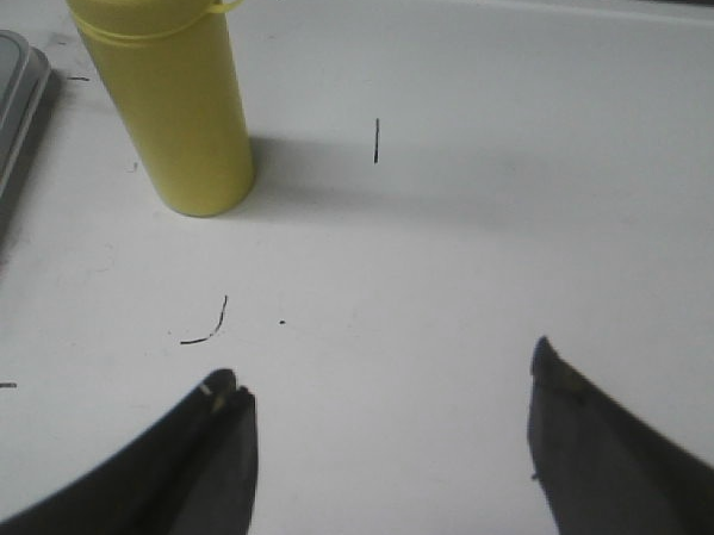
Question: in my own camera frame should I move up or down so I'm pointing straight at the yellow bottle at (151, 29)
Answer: To be aimed dead at the yellow bottle at (151, 29), I should move in my camera view up.

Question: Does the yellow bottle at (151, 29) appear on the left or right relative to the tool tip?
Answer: The yellow bottle at (151, 29) lies to the gripper's left.

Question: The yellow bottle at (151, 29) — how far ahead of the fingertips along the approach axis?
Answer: Along where the gripper points, the separation between its tips and the yellow bottle at (151, 29) is 154 mm.

